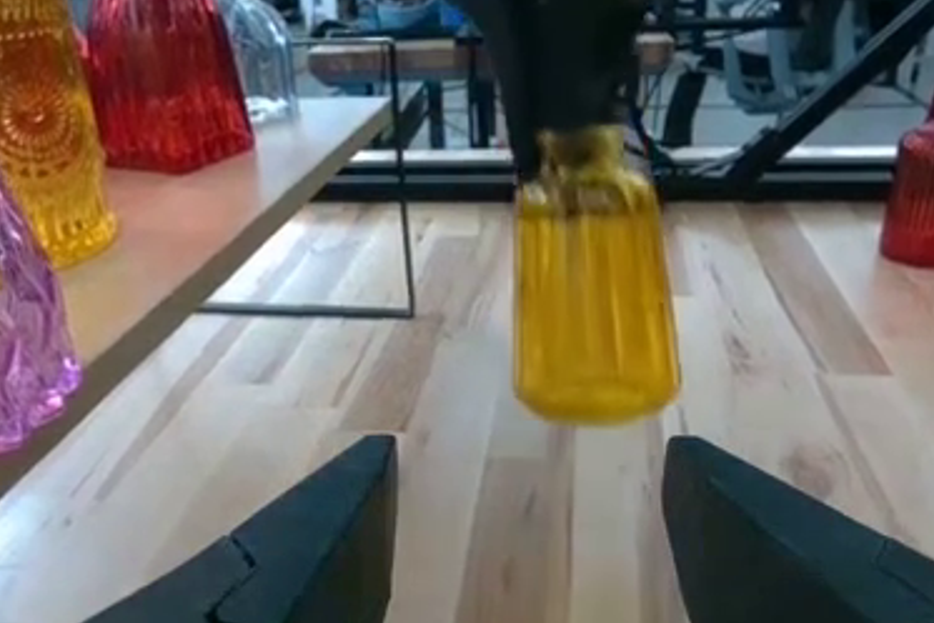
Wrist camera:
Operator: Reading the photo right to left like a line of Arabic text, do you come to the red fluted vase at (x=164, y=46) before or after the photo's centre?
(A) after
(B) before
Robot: (A)
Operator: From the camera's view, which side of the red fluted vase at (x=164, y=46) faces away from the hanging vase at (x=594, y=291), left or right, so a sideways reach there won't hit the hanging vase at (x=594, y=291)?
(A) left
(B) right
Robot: (A)
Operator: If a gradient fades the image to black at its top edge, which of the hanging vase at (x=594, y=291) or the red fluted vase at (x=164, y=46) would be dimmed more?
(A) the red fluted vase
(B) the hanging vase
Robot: (A)
